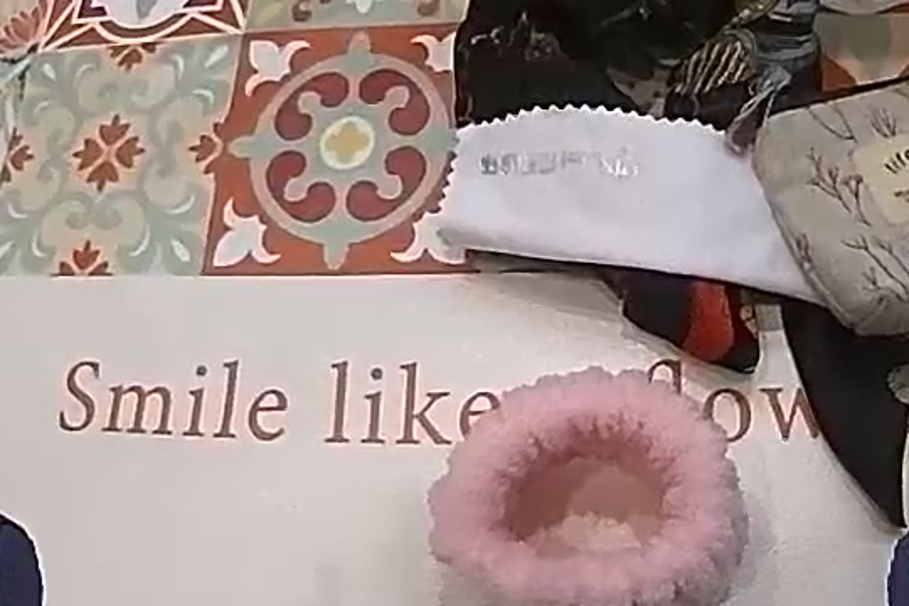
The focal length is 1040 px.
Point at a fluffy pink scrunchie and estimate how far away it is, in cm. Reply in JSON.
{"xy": [593, 515], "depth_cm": 28.9}
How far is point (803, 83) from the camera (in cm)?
31.0
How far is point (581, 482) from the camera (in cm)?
27.3
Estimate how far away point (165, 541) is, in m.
0.303
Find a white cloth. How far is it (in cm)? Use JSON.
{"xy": [621, 189], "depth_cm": 30.0}
